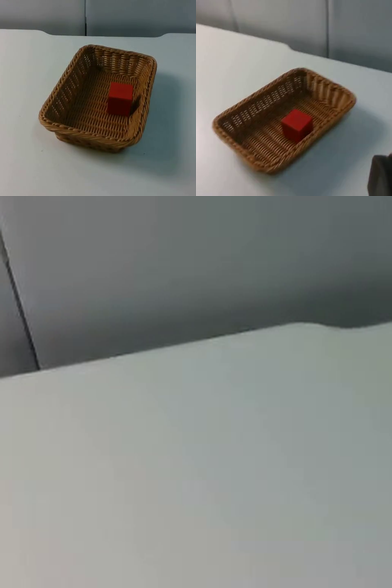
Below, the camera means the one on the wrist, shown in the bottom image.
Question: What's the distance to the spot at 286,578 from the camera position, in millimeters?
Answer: roughly 606 mm

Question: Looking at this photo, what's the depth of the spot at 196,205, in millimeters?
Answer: roughly 803 mm

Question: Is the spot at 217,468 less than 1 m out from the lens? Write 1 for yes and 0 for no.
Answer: 1

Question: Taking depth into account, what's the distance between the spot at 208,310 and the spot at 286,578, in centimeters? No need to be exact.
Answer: roughly 33 cm

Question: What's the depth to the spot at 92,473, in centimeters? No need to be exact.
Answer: roughly 72 cm

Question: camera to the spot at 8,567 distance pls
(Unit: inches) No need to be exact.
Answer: roughly 26 in

